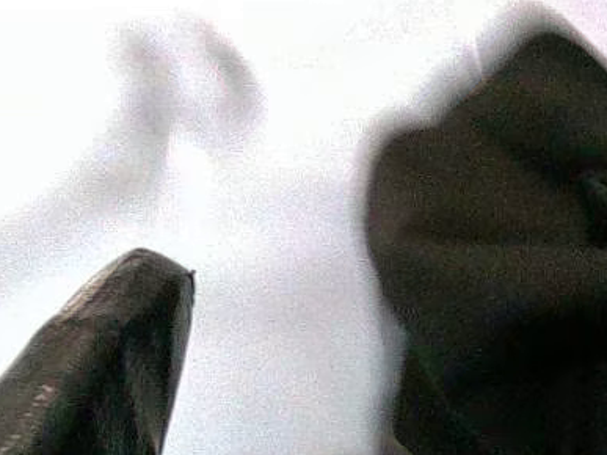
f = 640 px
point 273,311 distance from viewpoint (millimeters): 169
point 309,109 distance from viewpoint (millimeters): 216
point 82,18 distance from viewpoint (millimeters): 205
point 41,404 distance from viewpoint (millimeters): 63
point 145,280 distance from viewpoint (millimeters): 88
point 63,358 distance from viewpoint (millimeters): 68
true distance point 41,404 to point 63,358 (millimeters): 6
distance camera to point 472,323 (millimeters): 96
